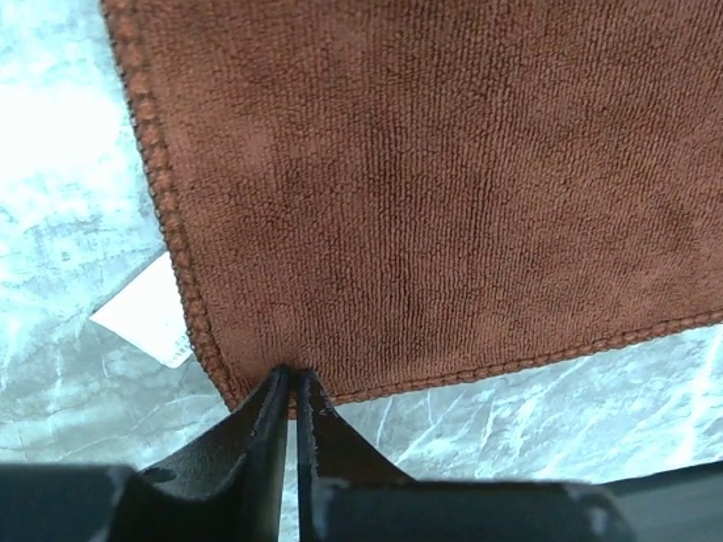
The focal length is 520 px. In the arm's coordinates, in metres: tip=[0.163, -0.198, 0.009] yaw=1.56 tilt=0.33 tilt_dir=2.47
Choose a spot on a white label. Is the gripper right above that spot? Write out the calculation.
White label: pixel (150, 310)
Spot straight below the gripper: (289, 371)
Gap right in the image ≈ -0.035 m
Gap up in the image ≈ 0.027 m
Image right, in the arm's axes = (cos(yaw), sin(yaw)) = (cos(1.56), sin(1.56)) = (0.011, 1.000)
Image up, in the arm's axes = (-sin(yaw), cos(yaw)) = (-1.000, 0.011)
Move = gap right × image right + gap up × image up = -0.035 × (0.011, 1.000) + 0.027 × (-1.000, 0.011) = (-0.027, -0.035) m
New position = tip + move = (0.163, -0.198) + (-0.027, -0.035) = (0.136, -0.233) m
Length of the move = √((-0.027)² + (-0.035)²) = 0.044 m
Lined up (within 0.02 m)? 0.044 ≥ 0.02, so no
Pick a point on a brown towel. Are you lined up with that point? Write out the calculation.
Brown towel: pixel (445, 197)
Spot straight below the gripper: (289, 371)
Gap right in the image ≈ 0.039 m
Gap up in the image ≈ 0.052 m
Image right, in the arm's axes = (cos(yaw), sin(yaw)) = (cos(1.56), sin(1.56)) = (0.011, 1.000)
Image up, in the arm's axes = (-sin(yaw), cos(yaw)) = (-1.000, 0.011)
Move = gap right × image right + gap up × image up = 0.039 × (0.011, 1.000) + 0.052 × (-1.000, 0.011) = (-0.052, 0.040) m
New position = tip + move = (0.163, -0.198) + (-0.052, 0.040) = (0.111, -0.158) m
Length of the move = √((-0.052)² + 0.040²) = 0.066 m
Lined up (within 0.02 m)? 0.066 ≥ 0.02, so no
